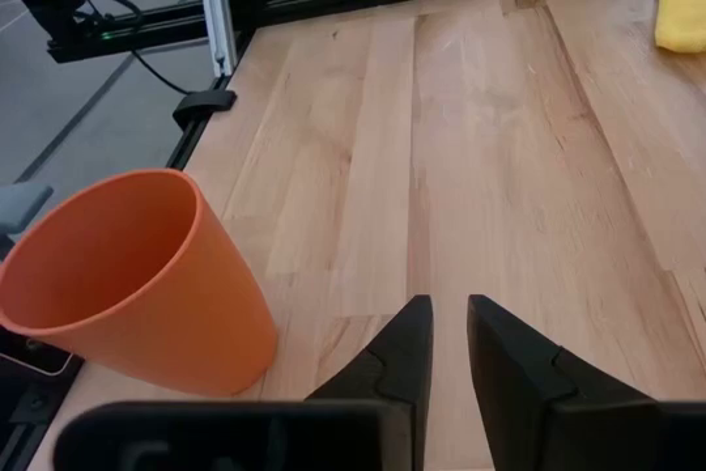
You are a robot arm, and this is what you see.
> How far does the yellow cloth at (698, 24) sit from the gripper fingertips?
approximately 0.363 metres
> Determine if the orange-red cup at (97, 261) is positioned left of the end effector.
yes
> Estimate how far from the lens the orange-red cup at (97, 261) is.
approximately 0.186 metres
